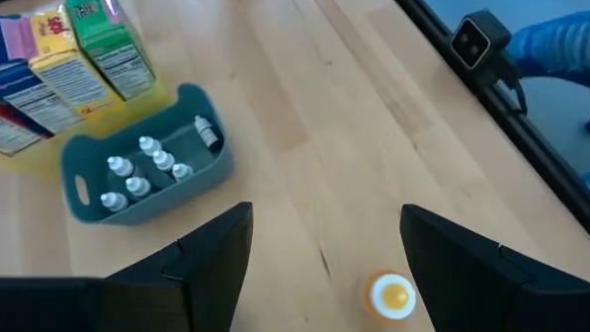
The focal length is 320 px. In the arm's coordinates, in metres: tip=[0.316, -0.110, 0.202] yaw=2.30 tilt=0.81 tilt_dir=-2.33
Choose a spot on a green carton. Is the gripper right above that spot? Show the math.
Green carton: at (110, 41)
Spot straight below the gripper: (328, 280)
Gap right in the picture ≈ -0.182 m
Gap up in the picture ≈ 0.187 m
Picture right, in the arm's axes = (cos(yaw), sin(yaw)) = (cos(2.30), sin(2.30)) = (-0.666, 0.746)
Picture up, in the arm's axes = (-sin(yaw), cos(yaw)) = (-0.746, -0.666)
Move = gap right * picture right + gap up * picture up = -0.182 * (-0.666, 0.746) + 0.187 * (-0.746, -0.666) = (-0.018, -0.260) m
Target = tip + move = (0.316, -0.110) + (-0.018, -0.260) = (0.298, -0.370) m
Length of the move = sqrt((-0.018)^2 + (-0.260)^2) = 0.261 m
Lined up (within 0.02 m)? 0.261 >= 0.02, so no
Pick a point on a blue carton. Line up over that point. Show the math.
Blue carton: at (7, 45)
Spot straight below the gripper: (328, 280)
Gap right in the picture ≈ -0.263 m
Gap up in the picture ≈ 0.176 m
Picture right, in the arm's axes = (cos(yaw), sin(yaw)) = (cos(2.30), sin(2.30)) = (-0.666, 0.746)
Picture up, in the arm's axes = (-sin(yaw), cos(yaw)) = (-0.746, -0.666)
Move = gap right * picture right + gap up * picture up = -0.263 * (-0.666, 0.746) + 0.176 * (-0.746, -0.666) = (0.044, -0.313) m
Target = tip + move = (0.316, -0.110) + (0.044, -0.313) = (0.360, -0.423) m
Length of the move = sqrt(0.044^2 + (-0.313)^2) = 0.316 m
Already lined up (within 0.02 m)? 0.316 >= 0.02, so no
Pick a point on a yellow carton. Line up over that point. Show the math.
Yellow carton: at (61, 65)
Spot straight below the gripper: (328, 280)
Gap right in the picture ≈ -0.220 m
Gap up in the picture ≈ 0.163 m
Picture right, in the arm's axes = (cos(yaw), sin(yaw)) = (cos(2.30), sin(2.30)) = (-0.666, 0.746)
Picture up, in the arm's axes = (-sin(yaw), cos(yaw)) = (-0.746, -0.666)
Move = gap right * picture right + gap up * picture up = -0.220 * (-0.666, 0.746) + 0.163 * (-0.746, -0.666) = (0.025, -0.273) m
Target = tip + move = (0.316, -0.110) + (0.025, -0.273) = (0.341, -0.383) m
Length of the move = sqrt(0.025^2 + (-0.273)^2) = 0.274 m
Already lined up (within 0.02 m)? 0.274 >= 0.02, so no
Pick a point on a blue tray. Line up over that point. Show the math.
Blue tray: at (169, 126)
Spot straight below the gripper: (328, 280)
Gap right in the picture ≈ -0.172 m
Gap up in the picture ≈ 0.163 m
Picture right, in the arm's axes = (cos(yaw), sin(yaw)) = (cos(2.30), sin(2.30)) = (-0.666, 0.746)
Picture up, in the arm's axes = (-sin(yaw), cos(yaw)) = (-0.746, -0.666)
Move = gap right * picture right + gap up * picture up = -0.172 * (-0.666, 0.746) + 0.163 * (-0.746, -0.666) = (-0.007, -0.237) m
Target = tip + move = (0.316, -0.110) + (-0.007, -0.237) = (0.309, -0.347) m
Length of the move = sqrt((-0.007)^2 + (-0.237)^2) = 0.237 m
Already lined up (within 0.02 m)? 0.237 >= 0.02, so no
